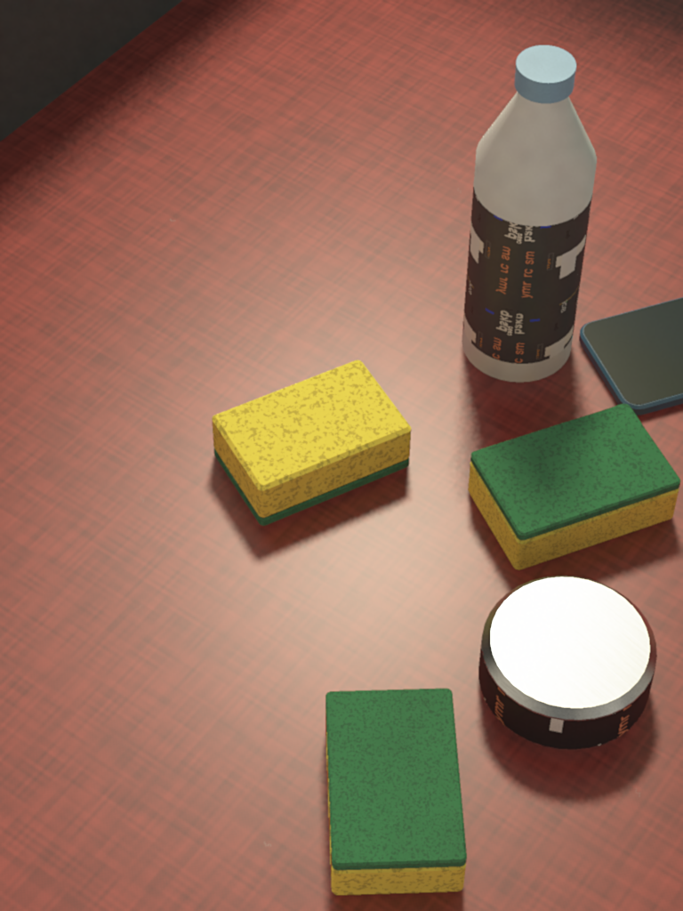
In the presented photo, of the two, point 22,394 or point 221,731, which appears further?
point 22,394

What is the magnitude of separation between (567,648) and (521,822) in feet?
0.283

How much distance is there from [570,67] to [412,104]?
0.301 m

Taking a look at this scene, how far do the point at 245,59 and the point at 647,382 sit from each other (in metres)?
0.380

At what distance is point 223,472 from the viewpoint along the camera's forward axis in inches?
41.78

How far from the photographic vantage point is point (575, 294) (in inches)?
42.43

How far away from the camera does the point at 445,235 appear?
1.185 m

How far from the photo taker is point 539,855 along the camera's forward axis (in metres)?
0.911

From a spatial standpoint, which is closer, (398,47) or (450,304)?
(450,304)

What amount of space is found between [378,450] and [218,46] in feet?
1.282

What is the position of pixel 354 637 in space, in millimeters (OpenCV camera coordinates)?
(7, 92, 991)

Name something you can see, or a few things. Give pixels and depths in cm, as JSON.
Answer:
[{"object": "bottle", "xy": [529, 225], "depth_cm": 101.6}]

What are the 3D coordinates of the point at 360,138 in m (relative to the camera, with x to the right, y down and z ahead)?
(0.012, -0.202, 1.243)

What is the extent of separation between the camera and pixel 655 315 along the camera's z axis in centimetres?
113.0

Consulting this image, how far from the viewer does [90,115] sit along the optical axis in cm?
125.6

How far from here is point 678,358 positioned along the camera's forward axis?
1.108 metres

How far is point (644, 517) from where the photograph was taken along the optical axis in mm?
1028

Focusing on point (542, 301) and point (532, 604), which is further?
point (542, 301)
